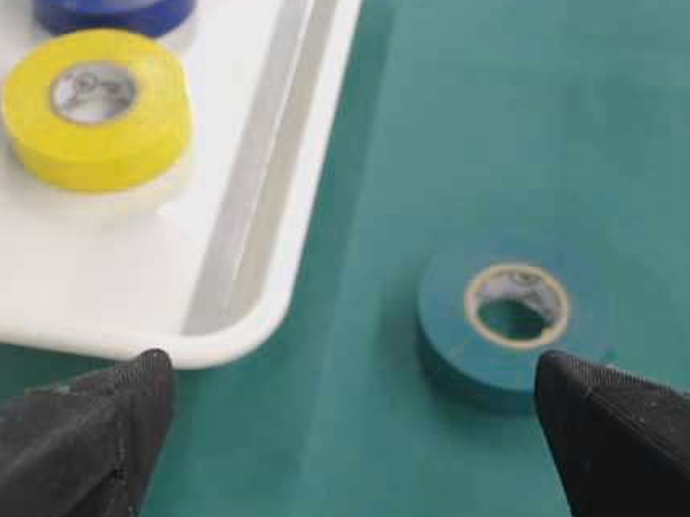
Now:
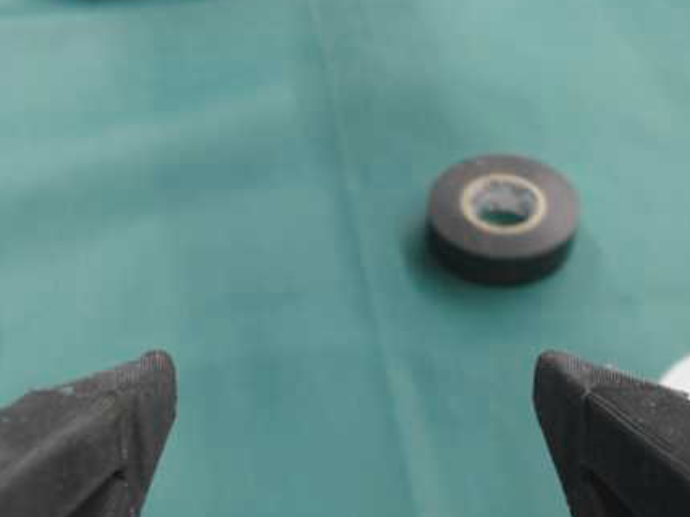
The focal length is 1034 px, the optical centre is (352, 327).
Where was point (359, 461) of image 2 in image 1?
out of view
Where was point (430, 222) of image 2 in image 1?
out of view
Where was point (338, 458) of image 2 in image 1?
[677, 185]
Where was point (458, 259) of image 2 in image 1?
out of view
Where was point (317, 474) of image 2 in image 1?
[656, 192]
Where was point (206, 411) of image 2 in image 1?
[565, 116]
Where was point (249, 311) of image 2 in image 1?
[619, 48]
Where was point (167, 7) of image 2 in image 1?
out of view
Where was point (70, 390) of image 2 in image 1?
on the gripper
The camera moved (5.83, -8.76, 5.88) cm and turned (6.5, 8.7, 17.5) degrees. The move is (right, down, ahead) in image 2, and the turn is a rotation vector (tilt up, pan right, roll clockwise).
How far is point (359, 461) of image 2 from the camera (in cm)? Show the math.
Match in image 1: out of view, so can't triangulate
Depth by eye ≈ 39.4 cm
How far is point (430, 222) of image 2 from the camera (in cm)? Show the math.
Match in image 1: out of view, so can't triangulate
Depth by eye ≈ 46.0 cm
